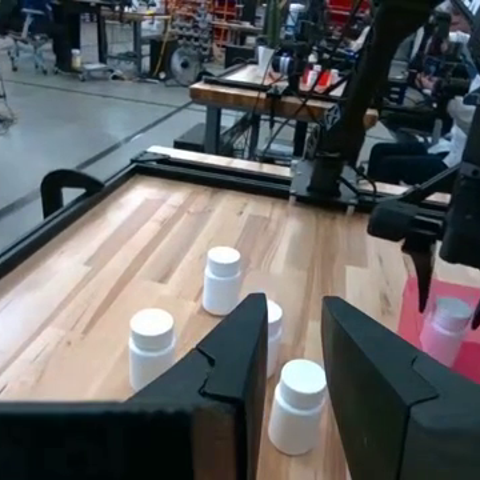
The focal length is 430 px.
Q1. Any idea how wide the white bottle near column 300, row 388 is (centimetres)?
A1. 3.8 cm

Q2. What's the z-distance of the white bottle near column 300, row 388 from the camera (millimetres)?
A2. 318 mm

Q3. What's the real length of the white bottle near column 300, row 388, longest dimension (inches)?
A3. 3.0 in

